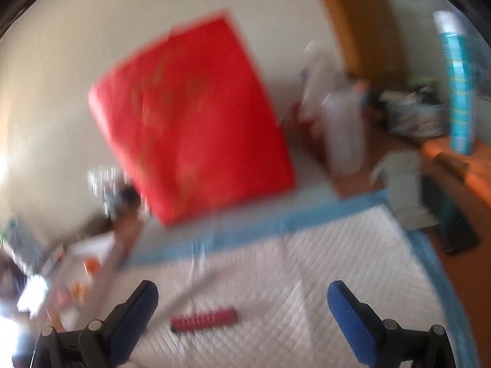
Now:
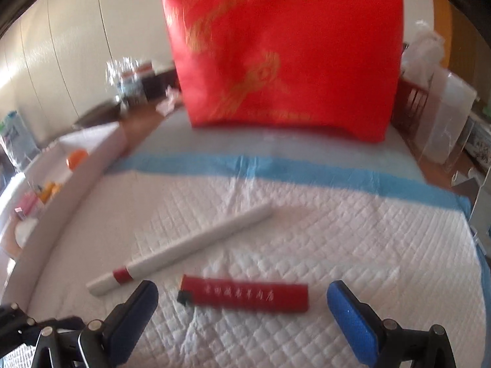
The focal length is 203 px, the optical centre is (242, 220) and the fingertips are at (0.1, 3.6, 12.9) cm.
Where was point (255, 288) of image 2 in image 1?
[206, 315]
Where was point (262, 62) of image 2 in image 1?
[186, 173]
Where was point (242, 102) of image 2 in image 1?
[186, 203]
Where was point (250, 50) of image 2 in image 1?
[176, 168]
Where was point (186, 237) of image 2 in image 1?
[171, 300]
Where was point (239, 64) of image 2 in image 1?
[174, 180]
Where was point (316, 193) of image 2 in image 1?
[242, 252]
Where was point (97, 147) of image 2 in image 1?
[106, 256]
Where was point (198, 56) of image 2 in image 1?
[148, 183]
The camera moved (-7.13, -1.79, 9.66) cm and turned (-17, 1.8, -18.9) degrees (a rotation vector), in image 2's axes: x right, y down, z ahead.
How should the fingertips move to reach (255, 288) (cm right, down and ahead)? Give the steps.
Same point in image 1: (206, 315)
Lens distortion: too large to triangulate
Depth by eye ≈ 11.1 cm
Right of the camera ≈ 0.7 cm
Down from the camera ≈ 3.9 cm
From the fingertips = (right, down, depth) − fingertips = (0.7, 3.9, 11.1) − (0.1, 3.6, 12.9) = (0.6, 0.3, -1.8) cm
Between the fingers? yes
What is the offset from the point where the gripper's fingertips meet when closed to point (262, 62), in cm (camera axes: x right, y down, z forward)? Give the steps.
Same point in image 1: (186, 173)
Lens distortion: too large to triangulate
Depth by eye ≈ 15.3 cm
Right of the camera ≈ 2.0 cm
Down from the camera ≈ -15.5 cm
From the fingertips = (right, down, depth) − fingertips = (2.0, -15.5, 15.3) − (0.1, 3.6, 12.9) = (1.9, -19.1, 2.4) cm
Between the fingers? no
